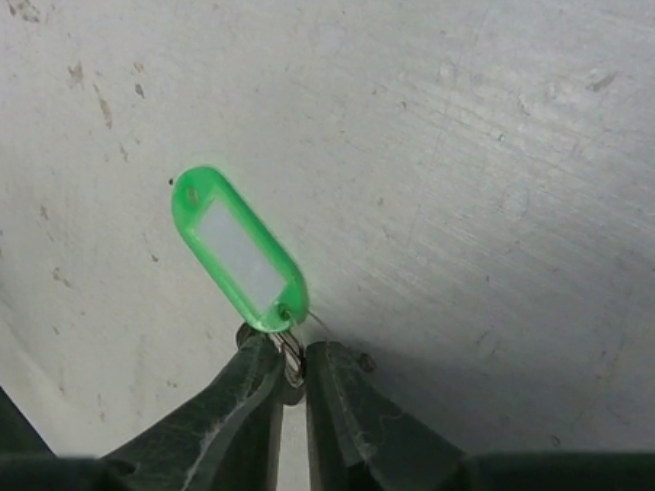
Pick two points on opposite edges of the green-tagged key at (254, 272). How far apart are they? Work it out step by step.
Physical size ≈ 5.0 cm
Edge pixels: (180, 177), (296, 325)
Size in the image = √((296 - 180)² + (325 - 177)²) = 188 px
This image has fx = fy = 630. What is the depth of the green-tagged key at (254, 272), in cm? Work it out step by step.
Depth = focal length · physical size / size in the image = 630 · 5.0 / 188 = 16.8 cm
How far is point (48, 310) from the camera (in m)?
0.268
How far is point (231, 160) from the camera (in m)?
0.153
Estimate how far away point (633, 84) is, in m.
0.088
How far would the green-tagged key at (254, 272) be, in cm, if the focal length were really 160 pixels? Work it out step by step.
Depth = focal length · physical size / size in the image = 160 · 5.0 / 188 = 4.3 cm
